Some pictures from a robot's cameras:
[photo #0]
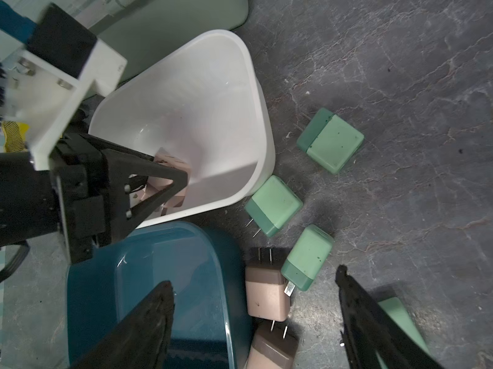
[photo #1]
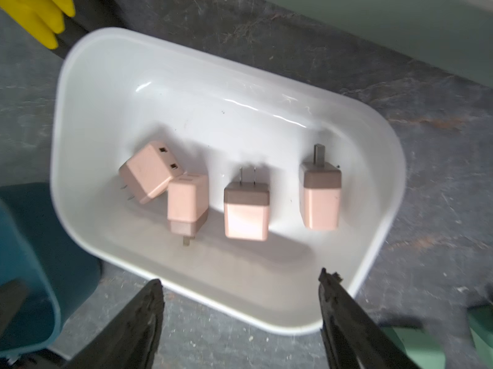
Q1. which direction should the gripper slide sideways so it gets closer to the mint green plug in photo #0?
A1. Right

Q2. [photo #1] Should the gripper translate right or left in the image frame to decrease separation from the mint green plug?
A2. Right

